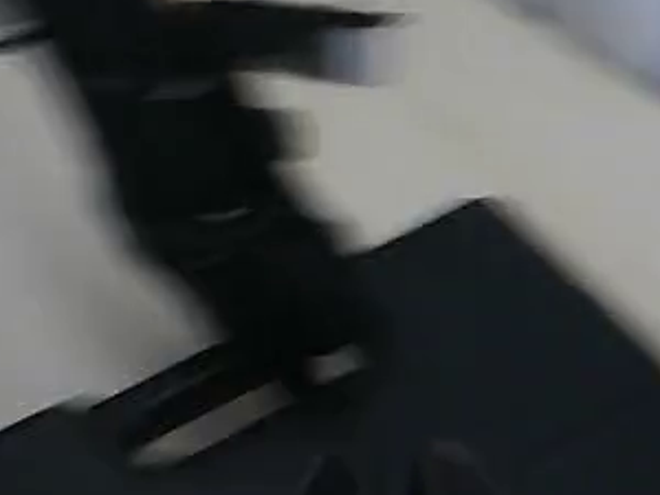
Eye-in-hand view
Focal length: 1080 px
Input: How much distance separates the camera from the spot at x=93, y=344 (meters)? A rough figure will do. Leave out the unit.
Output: 0.51
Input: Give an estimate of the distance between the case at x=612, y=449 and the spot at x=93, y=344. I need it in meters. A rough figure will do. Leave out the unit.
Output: 0.25
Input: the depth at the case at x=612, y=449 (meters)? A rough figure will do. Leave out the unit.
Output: 0.37
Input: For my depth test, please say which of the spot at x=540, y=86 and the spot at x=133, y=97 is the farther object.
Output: spot at x=540, y=86
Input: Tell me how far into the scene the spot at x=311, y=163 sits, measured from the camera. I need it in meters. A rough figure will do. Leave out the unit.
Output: 0.61
